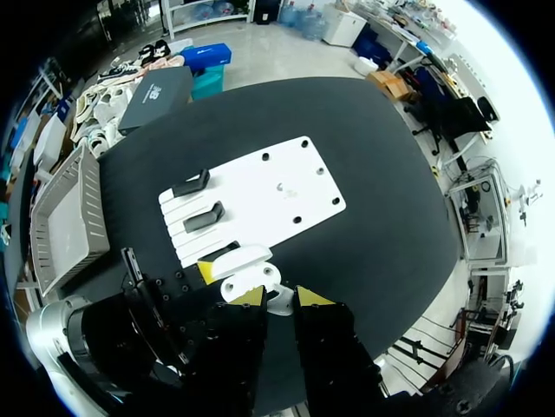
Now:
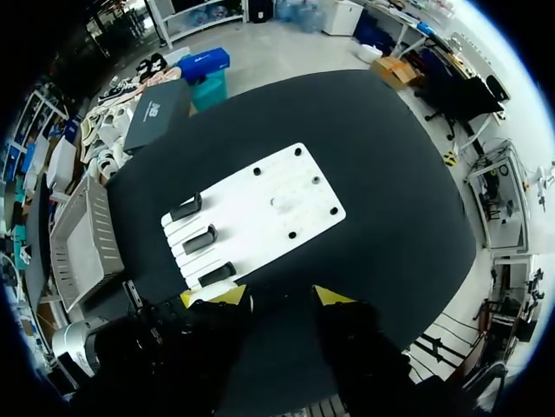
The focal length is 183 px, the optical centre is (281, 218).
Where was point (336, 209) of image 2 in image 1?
[338, 200]
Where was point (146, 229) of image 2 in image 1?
[139, 207]
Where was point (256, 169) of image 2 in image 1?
[265, 155]
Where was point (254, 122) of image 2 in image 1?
[264, 111]
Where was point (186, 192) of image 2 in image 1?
[186, 172]
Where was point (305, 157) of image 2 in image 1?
[311, 150]
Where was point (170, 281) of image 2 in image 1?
[163, 261]
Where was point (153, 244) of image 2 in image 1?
[146, 223]
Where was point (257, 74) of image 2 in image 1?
[254, 73]
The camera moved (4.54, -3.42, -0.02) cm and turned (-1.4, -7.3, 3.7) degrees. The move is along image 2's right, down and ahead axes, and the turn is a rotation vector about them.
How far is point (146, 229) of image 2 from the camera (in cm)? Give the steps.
Same point in image 1: (139, 207)
Lens distortion: too large to triangulate
Depth by eye ≈ 29.3 cm
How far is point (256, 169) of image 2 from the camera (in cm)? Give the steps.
Same point in image 1: (265, 155)
Lens distortion: small
With the camera's turn undone = (265, 155) rotated by (1.4, 7.3, -3.7) degrees = (284, 151)
Shift in x = 284 − 256 = 28 px
Pixels from centre = 284 − 281 = 3 px
Depth = (focal length × move right − pixels from centre × move ahead) ÷ shift = (183 × 4.54 − 3 × (-0.02)) ÷ 28 = (830.82 − (-0.06)) ÷ 28 = 830.88 ÷ 28 = 29.7 cm
